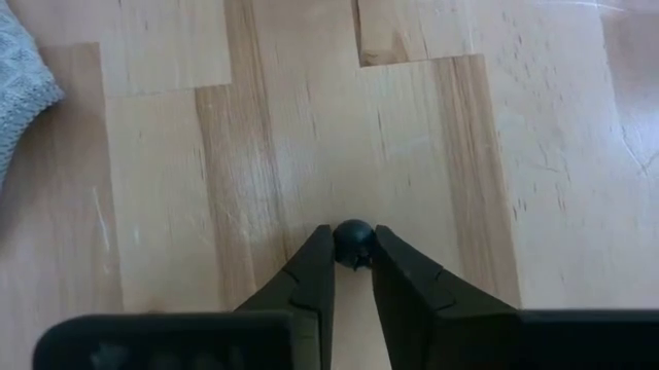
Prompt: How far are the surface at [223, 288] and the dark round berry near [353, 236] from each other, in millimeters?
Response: 47 mm

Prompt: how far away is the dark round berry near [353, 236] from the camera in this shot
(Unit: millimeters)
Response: 106 mm

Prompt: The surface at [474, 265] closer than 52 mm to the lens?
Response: No

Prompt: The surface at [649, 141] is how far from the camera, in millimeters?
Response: 117 mm

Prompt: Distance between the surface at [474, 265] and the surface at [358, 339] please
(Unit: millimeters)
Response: 46 mm

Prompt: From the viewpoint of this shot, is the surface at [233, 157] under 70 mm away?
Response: No

